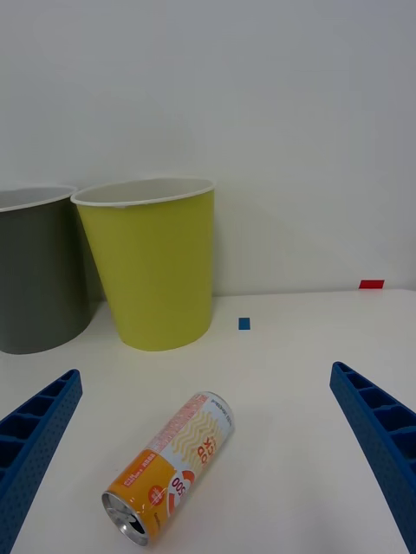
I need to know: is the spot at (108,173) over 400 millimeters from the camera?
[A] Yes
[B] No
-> A
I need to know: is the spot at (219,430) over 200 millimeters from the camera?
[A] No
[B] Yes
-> B
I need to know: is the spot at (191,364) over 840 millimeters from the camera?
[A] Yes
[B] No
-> B
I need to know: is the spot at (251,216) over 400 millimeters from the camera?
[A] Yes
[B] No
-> A
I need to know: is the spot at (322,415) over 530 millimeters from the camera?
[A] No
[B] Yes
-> A
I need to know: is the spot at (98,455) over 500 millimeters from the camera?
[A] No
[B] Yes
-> A
